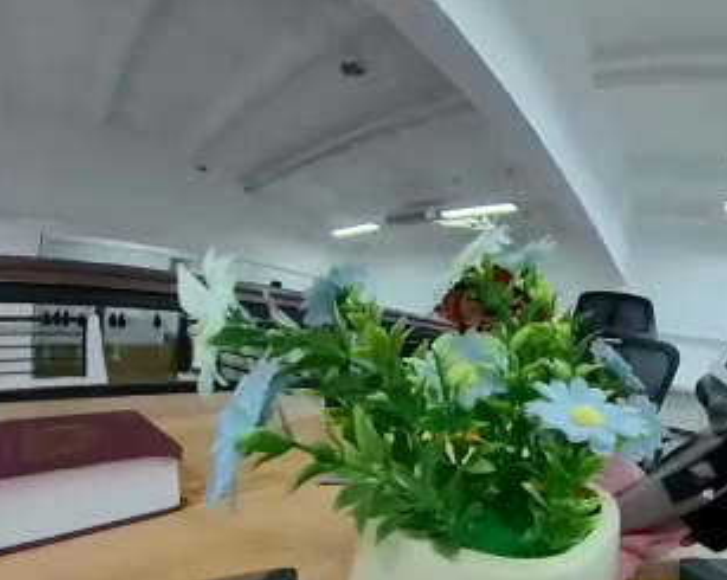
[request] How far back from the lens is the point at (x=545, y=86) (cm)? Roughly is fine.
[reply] about 197 centimeters
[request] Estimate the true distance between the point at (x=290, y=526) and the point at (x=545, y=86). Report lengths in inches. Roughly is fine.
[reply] about 99 inches
